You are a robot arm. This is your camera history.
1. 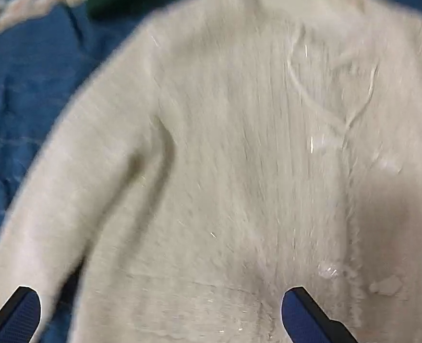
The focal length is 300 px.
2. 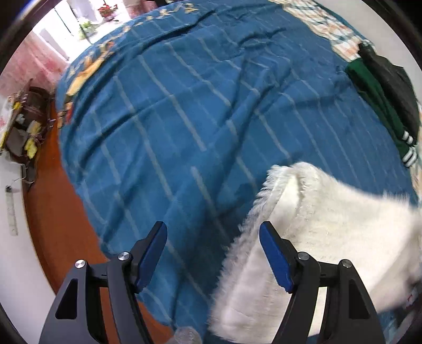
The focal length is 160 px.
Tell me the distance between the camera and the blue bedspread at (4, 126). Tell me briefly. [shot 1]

The camera is 47.1 cm from the blue bedspread at (4, 126).

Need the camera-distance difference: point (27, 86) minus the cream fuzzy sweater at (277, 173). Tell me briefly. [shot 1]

24.0 cm farther.

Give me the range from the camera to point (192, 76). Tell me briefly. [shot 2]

I'd estimate 28.4 cm.

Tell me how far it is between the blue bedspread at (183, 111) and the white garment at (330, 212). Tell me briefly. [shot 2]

I'd say 29.9 cm.

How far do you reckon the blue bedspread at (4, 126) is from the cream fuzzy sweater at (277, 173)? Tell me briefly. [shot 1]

Approximately 51.2 cm.

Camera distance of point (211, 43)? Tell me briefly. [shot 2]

Its depth is about 30.1 cm.

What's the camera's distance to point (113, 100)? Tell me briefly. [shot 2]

26.1 cm, roughly.

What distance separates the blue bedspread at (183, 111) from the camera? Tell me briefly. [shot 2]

Maybe 26.5 cm.

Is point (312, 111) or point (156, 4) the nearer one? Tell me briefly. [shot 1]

Point (312, 111) is closer.

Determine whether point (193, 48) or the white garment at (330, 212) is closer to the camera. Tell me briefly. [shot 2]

The white garment at (330, 212).

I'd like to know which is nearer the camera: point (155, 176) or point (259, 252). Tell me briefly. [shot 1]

Point (259, 252), by the look of it.

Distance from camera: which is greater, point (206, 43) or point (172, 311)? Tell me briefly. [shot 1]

Point (206, 43).

